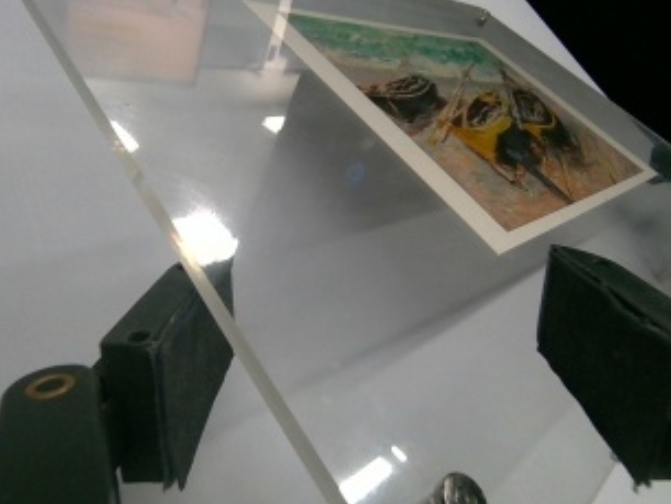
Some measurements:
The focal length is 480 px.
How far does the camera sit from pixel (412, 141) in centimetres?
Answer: 17.3 cm
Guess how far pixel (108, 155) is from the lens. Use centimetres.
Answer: 14.7 cm
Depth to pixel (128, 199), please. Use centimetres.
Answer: 14.2 cm
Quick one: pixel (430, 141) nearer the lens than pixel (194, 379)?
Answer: Nope
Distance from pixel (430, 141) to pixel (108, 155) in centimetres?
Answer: 11.0 cm
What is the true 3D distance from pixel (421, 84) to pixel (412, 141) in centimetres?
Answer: 4.5 cm
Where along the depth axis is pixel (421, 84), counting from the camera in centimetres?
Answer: 20.4 cm
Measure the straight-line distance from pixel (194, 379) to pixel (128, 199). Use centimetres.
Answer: 8.3 cm
